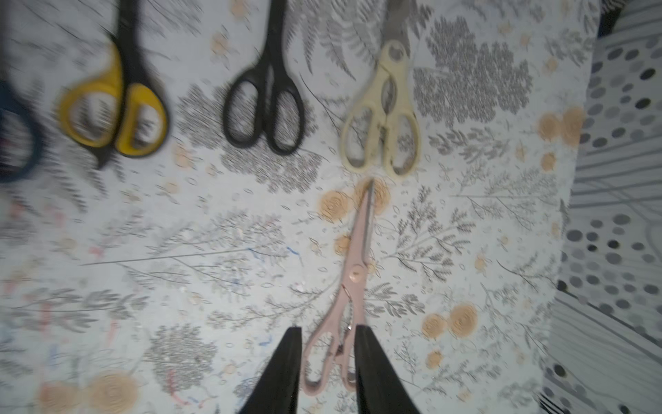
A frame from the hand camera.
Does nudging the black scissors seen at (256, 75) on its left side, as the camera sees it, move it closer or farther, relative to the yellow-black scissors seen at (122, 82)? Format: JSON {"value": "farther"}
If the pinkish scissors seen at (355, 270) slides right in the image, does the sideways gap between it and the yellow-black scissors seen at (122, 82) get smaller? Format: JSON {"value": "no"}
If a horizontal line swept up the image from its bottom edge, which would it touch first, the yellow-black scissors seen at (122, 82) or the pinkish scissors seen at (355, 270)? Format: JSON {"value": "the pinkish scissors"}
